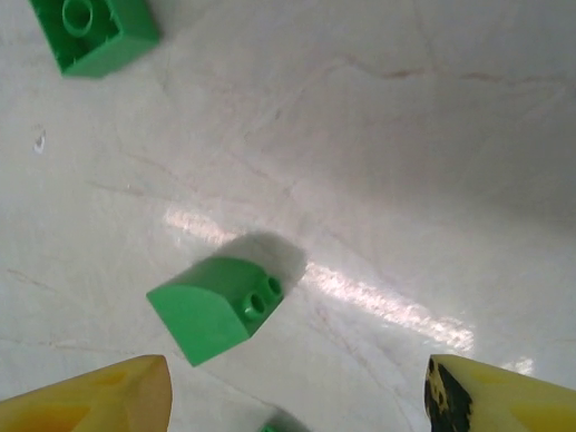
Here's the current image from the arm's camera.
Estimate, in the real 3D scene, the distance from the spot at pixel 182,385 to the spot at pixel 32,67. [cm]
15.7 cm
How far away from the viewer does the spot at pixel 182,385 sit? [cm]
20.2 cm
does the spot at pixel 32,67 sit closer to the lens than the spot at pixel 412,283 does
no
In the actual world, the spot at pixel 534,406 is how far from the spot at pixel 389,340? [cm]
9.5 cm
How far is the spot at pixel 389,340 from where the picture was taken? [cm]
16.3 cm
